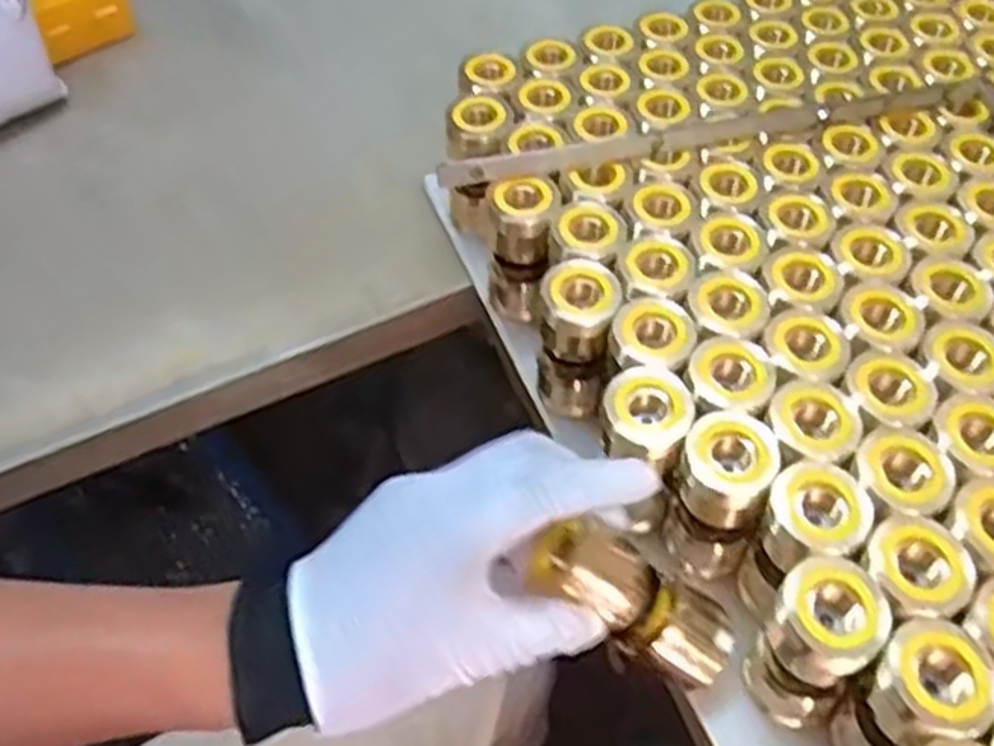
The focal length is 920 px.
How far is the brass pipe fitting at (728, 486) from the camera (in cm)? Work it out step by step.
Edges: (747, 415), (685, 576)
True size ≈ 8.2 cm
Size in the image = √((747 − 685)² + (576 − 415)²) = 173 px
Distance = focal length × true size / size in the image = 920 × 8.2 / 173 = 43.6 cm
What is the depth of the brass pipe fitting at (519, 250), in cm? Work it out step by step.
Edges: (523, 176), (523, 323)
True size ≈ 8.5 cm
Size in the image = 323 − 176 = 147 px
Distance = focal length × true size / size in the image = 920 × 8.5 / 147 = 53.2 cm
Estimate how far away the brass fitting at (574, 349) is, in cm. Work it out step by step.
Edges: (590, 260), (556, 415)
True size ≈ 8.5 cm
Size in the image = √((590 − 556)² + (415 − 260)²) = 159 px
Distance = focal length × true size / size in the image = 920 × 8.5 / 159 = 49.2 cm
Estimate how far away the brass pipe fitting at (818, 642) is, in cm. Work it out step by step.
Edges: (867, 574), (759, 705)
True size ≈ 7.2 cm
Size in the image = √((867 − 759)² + (705 − 574)²) = 170 px
Distance = focal length × true size / size in the image = 920 × 7.2 / 170 = 39.0 cm
